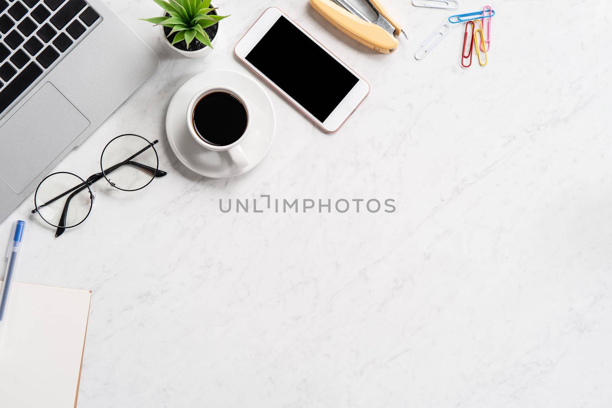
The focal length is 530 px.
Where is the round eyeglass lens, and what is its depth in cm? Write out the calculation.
Pixel: (64, 200)
Opposite edges: (36, 191), (90, 208)
Apparent size = sqrt((90 - 36)^2 + (208 - 191)^2) = 57 px
True size ≈ 5.8 cm
Distance = focal length * true size / apparent size = 530 * 5.8 / 57 = 53.9 cm
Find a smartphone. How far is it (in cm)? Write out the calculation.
Pixel: (301, 70)
Opposite edges: (251, 27), (352, 111)
Apparent size = sqrt((352 - 251)^2 + (111 - 27)^2) = 131 px
True size ≈ 13.7 cm
Distance = focal length * true size / apparent size = 530 * 13.7 / 131 = 55.4 cm
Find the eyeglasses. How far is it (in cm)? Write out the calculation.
Pixel: (81, 188)
Opposite edges: (32, 213), (158, 140)
Apparent size = sqrt((158 - 32)^2 + (213 - 140)^2) = 146 px
True size ≈ 15.0 cm
Distance = focal length * true size / apparent size = 530 * 15.0 / 146 = 54.5 cm
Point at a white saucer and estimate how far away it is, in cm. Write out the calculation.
Pixel: (250, 140)
Opposite edges: (171, 147), (271, 103)
Apparent size = sqrt((271 - 171)^2 + (147 - 103)^2) = 109 px
True size ≈ 11.1 cm
Distance = focal length * true size / apparent size = 530 * 11.1 / 109 = 54.0 cm
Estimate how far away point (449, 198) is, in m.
0.57
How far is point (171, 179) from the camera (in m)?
0.55
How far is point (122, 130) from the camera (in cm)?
54.7
